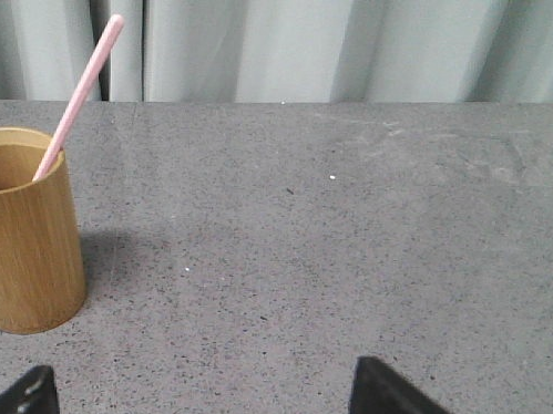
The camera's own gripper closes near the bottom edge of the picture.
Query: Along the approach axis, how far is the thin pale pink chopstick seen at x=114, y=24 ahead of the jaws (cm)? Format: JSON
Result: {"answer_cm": 23.9}
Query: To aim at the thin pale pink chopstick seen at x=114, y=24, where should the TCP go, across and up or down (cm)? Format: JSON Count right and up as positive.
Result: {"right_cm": -5.5, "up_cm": 8.3}
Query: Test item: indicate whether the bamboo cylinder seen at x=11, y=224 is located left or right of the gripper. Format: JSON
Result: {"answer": "left"}
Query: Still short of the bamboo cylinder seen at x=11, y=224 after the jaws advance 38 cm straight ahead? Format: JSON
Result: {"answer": false}
